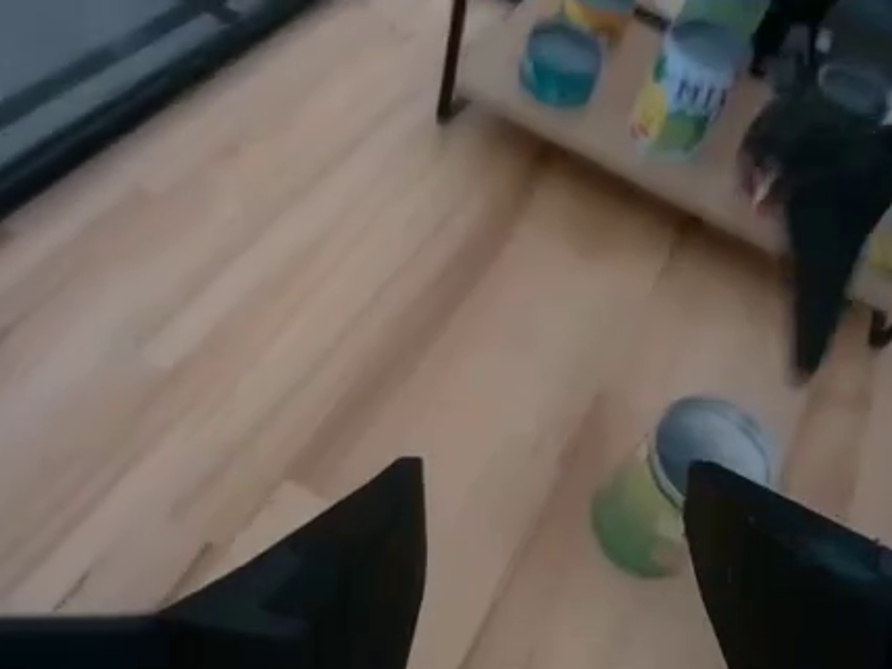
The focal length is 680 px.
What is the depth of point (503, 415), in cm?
43.0
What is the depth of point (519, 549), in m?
0.387
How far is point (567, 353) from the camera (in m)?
0.468
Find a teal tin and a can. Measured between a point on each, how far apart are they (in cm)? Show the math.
Teal tin: pixel (565, 55), depth: about 52.9 cm
Can: pixel (703, 51), depth: about 47.2 cm
Difference across the image: about 9.5 cm
Depth difference = 52.9 - 47.2 = 5.7 cm
Total distance = sqrt(difference across the image^2 + depth difference^2) = sqrt(9.5^2 + 5.7^2) = 11.1 cm
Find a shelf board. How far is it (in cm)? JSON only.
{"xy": [695, 184], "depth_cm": 52.8}
